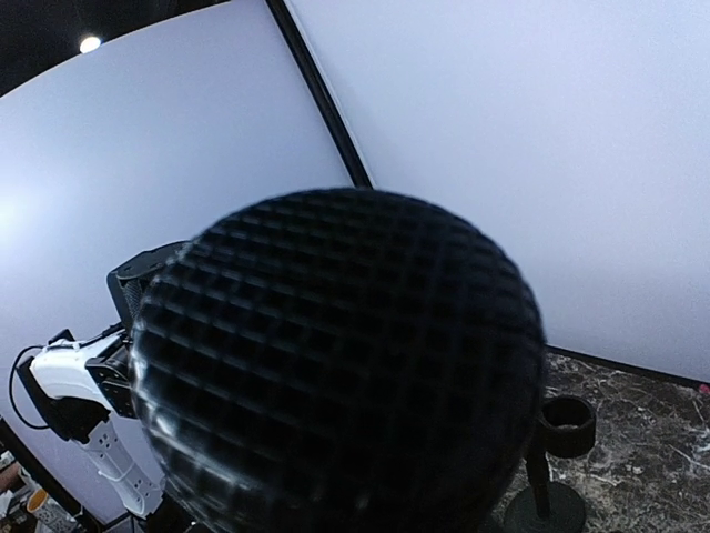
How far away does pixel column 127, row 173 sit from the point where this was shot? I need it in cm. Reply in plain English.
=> The z-distance from the camera to pixel column 127, row 173 is 66.0 cm.
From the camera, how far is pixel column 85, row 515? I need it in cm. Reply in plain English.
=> Pixel column 85, row 515 is at a depth of 60.8 cm.
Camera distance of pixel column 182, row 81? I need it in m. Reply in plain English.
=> Along the camera's viewing axis, pixel column 182, row 81 is 0.692 m out.
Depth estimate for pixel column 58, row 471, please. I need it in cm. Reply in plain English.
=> From the viewpoint of this photo, pixel column 58, row 471 is 59.0 cm away.
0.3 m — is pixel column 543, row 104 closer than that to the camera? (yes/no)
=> No.
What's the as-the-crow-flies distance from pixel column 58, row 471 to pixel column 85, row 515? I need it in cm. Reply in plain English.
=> Between pixel column 58, row 471 and pixel column 85, row 515, the distance is 13.0 cm.
